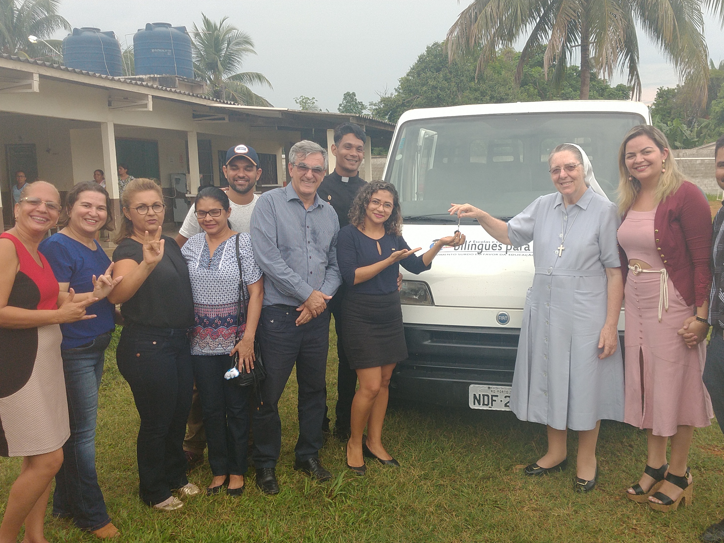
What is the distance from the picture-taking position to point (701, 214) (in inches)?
115

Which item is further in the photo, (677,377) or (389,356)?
(389,356)

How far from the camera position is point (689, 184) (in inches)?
120

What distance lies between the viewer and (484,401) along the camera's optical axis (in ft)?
11.9

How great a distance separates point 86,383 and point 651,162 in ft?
9.72

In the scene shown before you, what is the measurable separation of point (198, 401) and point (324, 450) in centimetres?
87

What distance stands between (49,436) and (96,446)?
1616 millimetres

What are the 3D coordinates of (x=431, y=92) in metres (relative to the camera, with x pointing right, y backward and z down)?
(4.05, -35.49, -10.38)

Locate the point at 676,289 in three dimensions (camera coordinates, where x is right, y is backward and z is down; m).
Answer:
(1.58, -2.99, 0.09)

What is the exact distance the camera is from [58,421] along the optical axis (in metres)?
2.79

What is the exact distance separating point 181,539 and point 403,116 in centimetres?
333

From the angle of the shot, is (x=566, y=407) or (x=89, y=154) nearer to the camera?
(x=566, y=407)

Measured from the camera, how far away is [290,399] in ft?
16.8

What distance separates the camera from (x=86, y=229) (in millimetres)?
2961

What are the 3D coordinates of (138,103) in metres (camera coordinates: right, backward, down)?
(-4.70, -13.34, -3.54)

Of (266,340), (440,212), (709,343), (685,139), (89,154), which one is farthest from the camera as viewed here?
(685,139)

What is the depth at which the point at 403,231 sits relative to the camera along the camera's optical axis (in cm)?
411

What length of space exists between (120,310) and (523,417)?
2265 millimetres

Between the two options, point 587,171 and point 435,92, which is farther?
point 435,92

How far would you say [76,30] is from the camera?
17.6 meters

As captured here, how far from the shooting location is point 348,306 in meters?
3.62

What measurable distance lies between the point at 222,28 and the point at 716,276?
4032 centimetres

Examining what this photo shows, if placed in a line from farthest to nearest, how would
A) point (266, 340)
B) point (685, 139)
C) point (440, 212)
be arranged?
point (685, 139) > point (440, 212) > point (266, 340)
